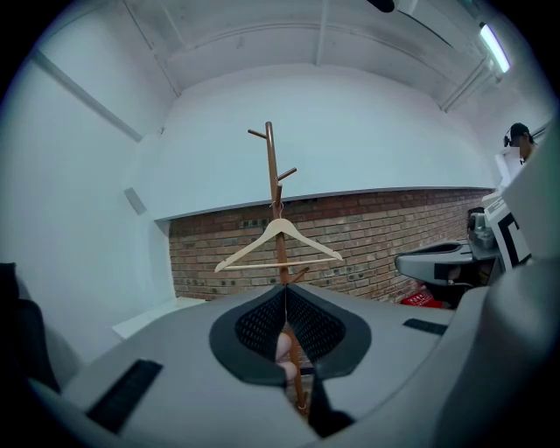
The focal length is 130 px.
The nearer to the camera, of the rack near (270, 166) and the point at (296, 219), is the rack near (270, 166).
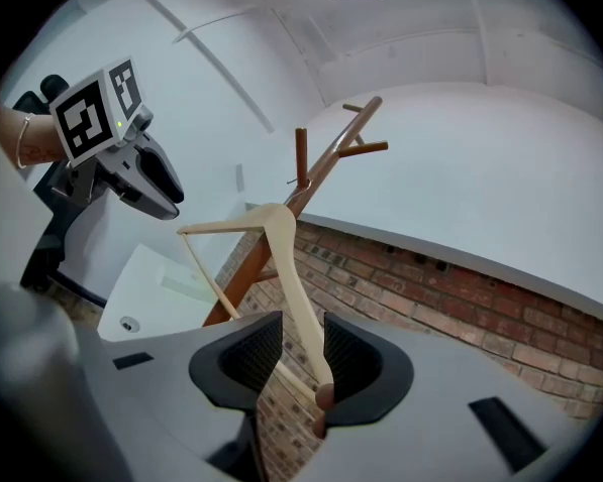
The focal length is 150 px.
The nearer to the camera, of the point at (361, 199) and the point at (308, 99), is the point at (361, 199).
